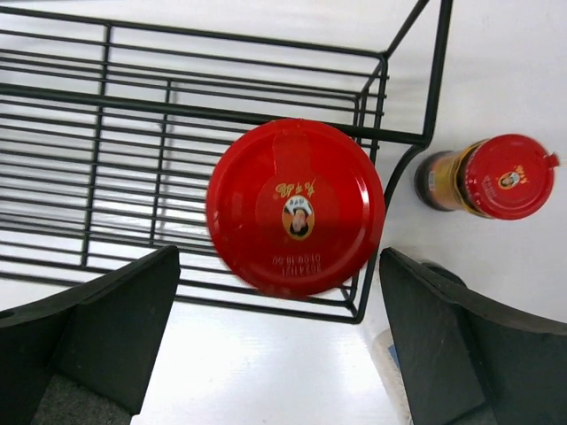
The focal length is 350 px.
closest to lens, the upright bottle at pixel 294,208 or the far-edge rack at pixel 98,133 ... The upright bottle.
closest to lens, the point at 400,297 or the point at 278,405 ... The point at 400,297.
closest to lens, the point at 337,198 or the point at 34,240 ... The point at 337,198.
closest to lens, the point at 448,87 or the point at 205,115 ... The point at 205,115.
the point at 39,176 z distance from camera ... 40.2 cm.
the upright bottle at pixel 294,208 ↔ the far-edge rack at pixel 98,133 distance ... 35.0 cm.
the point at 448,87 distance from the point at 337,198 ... 34.0 cm.
